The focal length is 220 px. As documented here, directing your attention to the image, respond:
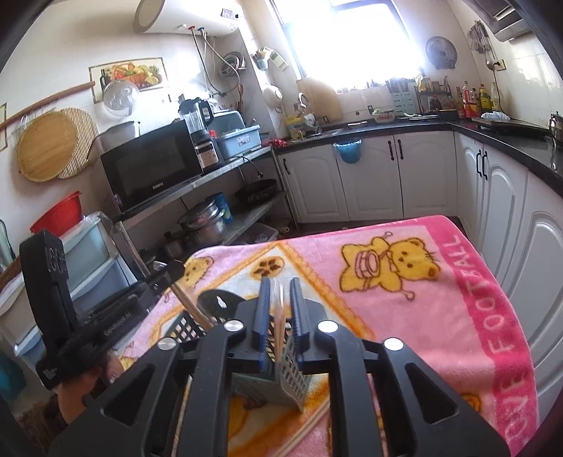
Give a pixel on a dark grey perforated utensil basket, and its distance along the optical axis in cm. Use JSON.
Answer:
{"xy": [292, 380], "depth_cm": 18.9}

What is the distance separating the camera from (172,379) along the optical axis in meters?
0.05

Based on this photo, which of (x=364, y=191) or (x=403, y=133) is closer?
(x=403, y=133)

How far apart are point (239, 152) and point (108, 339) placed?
135.3 cm

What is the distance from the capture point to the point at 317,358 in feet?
0.22

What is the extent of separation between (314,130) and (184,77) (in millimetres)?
1134

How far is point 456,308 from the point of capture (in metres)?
0.24

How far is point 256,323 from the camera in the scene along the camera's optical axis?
0.08 meters

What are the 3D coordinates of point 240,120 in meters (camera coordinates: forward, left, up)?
(1.469, 0.293, 0.843)

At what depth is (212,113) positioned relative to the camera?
103.7 cm

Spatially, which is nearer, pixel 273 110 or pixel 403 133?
pixel 403 133

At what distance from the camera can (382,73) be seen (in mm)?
1323

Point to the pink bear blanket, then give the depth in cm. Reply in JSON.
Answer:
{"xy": [422, 316], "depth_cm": 26.6}

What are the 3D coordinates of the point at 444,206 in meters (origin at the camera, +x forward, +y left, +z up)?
(1.132, -1.108, 0.165)

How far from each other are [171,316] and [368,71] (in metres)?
2.12

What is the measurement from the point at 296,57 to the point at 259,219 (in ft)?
5.31

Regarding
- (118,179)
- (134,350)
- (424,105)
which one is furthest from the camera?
(424,105)

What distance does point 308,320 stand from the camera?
0.08 meters

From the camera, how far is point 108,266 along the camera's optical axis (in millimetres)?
614
